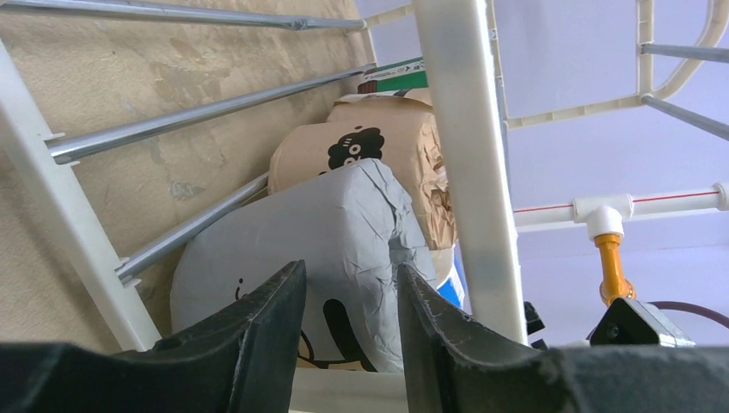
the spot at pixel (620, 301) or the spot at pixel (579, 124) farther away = spot at pixel (579, 124)
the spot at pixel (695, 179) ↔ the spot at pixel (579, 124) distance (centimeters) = 26.9
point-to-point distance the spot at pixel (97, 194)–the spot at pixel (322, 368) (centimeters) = 14.3
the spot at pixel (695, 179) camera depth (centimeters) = 71.3
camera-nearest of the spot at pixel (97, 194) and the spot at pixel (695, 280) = spot at pixel (97, 194)
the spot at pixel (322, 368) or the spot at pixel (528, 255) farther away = spot at pixel (528, 255)
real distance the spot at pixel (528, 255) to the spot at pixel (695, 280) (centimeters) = 35.7
